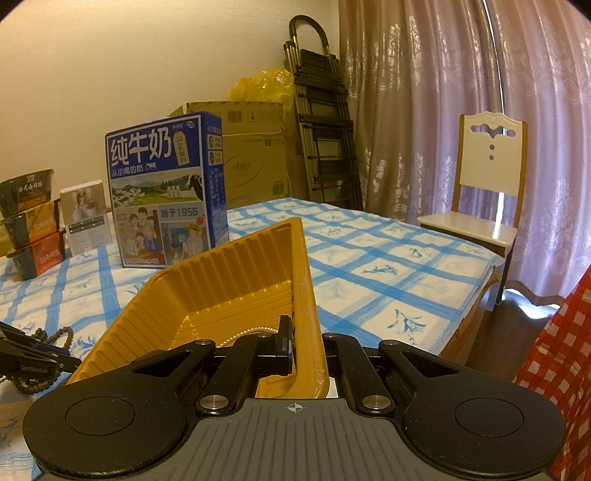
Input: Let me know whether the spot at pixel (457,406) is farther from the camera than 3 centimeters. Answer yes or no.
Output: Yes.
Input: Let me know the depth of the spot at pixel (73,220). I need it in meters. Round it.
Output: Roughly 0.56 meters.
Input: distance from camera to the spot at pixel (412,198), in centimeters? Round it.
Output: Roughly 152 centimeters.
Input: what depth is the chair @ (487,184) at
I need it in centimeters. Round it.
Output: Roughly 107 centimeters.
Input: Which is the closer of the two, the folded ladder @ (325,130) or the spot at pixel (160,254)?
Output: The spot at pixel (160,254).
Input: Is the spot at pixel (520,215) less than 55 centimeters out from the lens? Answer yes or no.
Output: No.
